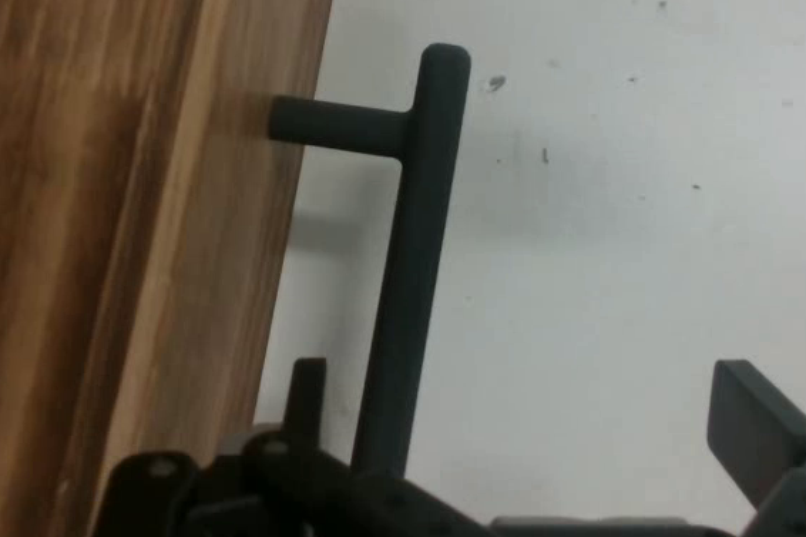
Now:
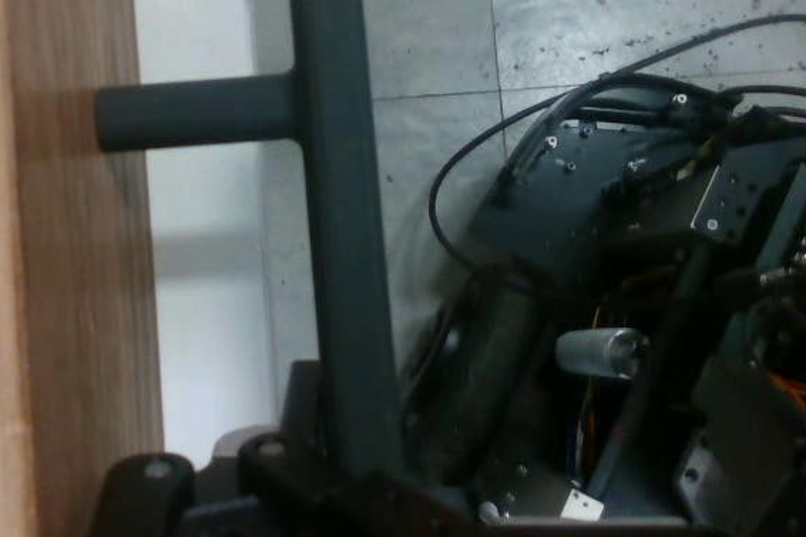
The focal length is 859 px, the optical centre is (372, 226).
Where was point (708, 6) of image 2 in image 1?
out of view
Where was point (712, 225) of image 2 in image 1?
out of view
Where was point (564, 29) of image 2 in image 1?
out of view
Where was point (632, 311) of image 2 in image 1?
out of view
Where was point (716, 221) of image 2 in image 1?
out of view
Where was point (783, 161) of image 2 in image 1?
out of view
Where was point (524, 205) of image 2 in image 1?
out of view
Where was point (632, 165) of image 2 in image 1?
out of view
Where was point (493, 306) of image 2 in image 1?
out of view
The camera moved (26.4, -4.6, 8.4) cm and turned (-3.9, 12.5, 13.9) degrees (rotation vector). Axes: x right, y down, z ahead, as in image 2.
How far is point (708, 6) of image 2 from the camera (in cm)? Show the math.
Match in image 1: out of view, so can't triangulate
Depth ≈ 87.8 cm
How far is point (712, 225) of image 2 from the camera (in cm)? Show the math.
Match in image 1: out of view, so can't triangulate
Depth ≈ 55.5 cm
